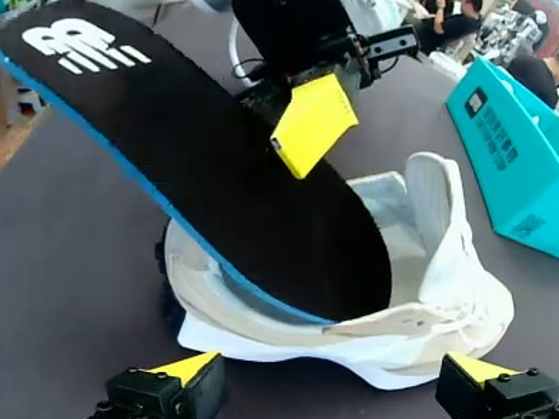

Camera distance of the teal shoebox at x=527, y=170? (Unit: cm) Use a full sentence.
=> Seen from the camera, the teal shoebox at x=527, y=170 lies at a depth of 29.5 cm.
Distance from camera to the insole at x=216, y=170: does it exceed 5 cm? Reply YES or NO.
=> YES
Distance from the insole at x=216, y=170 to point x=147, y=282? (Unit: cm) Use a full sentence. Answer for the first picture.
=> Taking depth into account, point x=147, y=282 and the insole at x=216, y=170 are 16.2 cm apart.
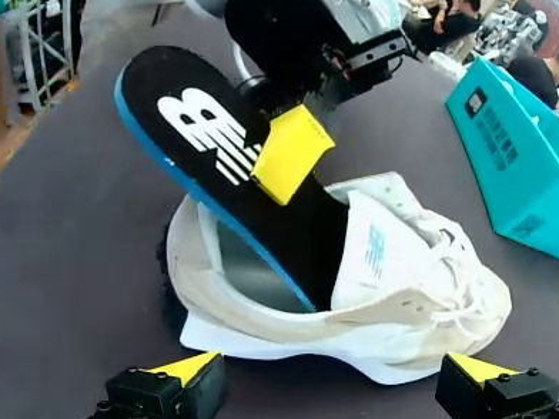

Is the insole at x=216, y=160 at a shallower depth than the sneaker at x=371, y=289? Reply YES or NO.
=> YES
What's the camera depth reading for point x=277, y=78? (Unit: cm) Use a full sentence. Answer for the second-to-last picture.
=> From the lens, point x=277, y=78 is about 18.3 cm away.
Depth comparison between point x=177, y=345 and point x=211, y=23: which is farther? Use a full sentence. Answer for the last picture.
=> Depth comparison of point x=177, y=345 and point x=211, y=23: the farther is point x=211, y=23.
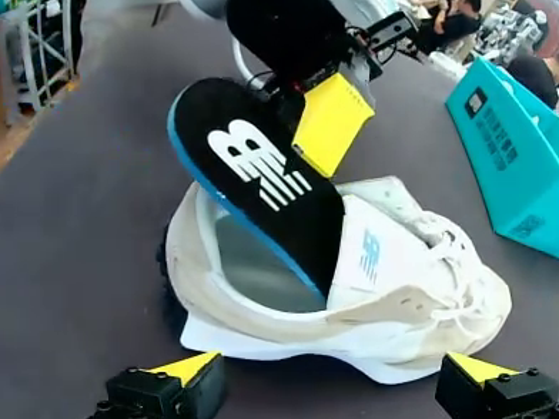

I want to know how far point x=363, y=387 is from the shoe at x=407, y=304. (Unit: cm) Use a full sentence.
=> The straight-line distance between point x=363, y=387 and the shoe at x=407, y=304 is 11.0 cm.
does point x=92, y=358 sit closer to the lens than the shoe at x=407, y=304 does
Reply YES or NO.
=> NO
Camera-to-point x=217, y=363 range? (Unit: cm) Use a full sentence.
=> Seen from the camera, point x=217, y=363 lies at a depth of 9.8 cm.
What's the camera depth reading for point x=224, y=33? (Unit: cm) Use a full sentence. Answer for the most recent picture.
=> The z-distance from the camera to point x=224, y=33 is 52.5 cm.
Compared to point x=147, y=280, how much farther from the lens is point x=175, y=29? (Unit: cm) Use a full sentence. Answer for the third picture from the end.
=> The front-to-back separation from point x=147, y=280 back to point x=175, y=29 is 29.4 cm.
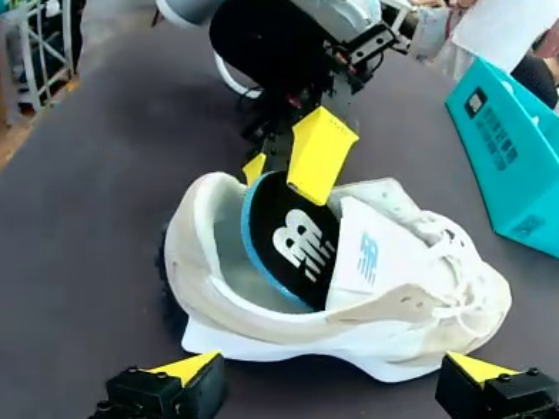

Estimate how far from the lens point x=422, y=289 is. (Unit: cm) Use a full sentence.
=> By my estimate, point x=422, y=289 is 12.9 cm from the camera.
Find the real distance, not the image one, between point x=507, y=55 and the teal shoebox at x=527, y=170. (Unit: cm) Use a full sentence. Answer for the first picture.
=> As the crow flies, point x=507, y=55 to the teal shoebox at x=527, y=170 is 454.3 cm.
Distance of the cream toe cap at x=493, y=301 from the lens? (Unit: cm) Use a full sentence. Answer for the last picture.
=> From where the picture was taken, the cream toe cap at x=493, y=301 is about 18.8 cm away.
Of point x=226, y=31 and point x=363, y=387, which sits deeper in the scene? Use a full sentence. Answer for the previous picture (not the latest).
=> Between point x=226, y=31 and point x=363, y=387, the greater distance from the camera belongs to point x=226, y=31.
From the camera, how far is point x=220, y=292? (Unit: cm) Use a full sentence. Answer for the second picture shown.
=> By my estimate, point x=220, y=292 is 13.6 cm from the camera.
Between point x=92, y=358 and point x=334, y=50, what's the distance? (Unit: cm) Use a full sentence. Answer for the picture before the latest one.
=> Between point x=92, y=358 and point x=334, y=50, the distance is 26.3 cm.
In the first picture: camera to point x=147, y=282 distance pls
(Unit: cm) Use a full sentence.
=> Point x=147, y=282 is at a depth of 21.6 cm.
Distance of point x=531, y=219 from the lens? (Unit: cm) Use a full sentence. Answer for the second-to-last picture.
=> From where the picture was taken, point x=531, y=219 is about 30.1 cm away.
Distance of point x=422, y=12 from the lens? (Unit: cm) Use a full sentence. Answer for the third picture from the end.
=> Point x=422, y=12 sits 215.3 cm from the camera.
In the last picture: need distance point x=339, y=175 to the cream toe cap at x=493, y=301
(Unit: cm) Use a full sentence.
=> Measured in 3D, the distance from point x=339, y=175 to the cream toe cap at x=493, y=301 is 20.8 cm.
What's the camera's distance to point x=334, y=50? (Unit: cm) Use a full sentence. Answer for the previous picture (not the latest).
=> From the lens, point x=334, y=50 is about 16.2 cm away.
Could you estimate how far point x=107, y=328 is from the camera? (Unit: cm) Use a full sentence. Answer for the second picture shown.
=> From the lens, point x=107, y=328 is about 18.7 cm away.
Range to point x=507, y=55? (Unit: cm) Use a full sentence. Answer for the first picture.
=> Along the camera's viewing axis, point x=507, y=55 is 300.9 cm out.
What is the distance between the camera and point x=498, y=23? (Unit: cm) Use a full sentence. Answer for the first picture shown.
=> Point x=498, y=23 lies at roughly 307.4 cm from the camera.
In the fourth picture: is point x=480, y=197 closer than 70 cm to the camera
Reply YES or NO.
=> YES
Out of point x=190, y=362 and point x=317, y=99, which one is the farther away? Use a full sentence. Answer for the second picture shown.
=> For point x=190, y=362 versus point x=317, y=99, the deeper object is point x=317, y=99.
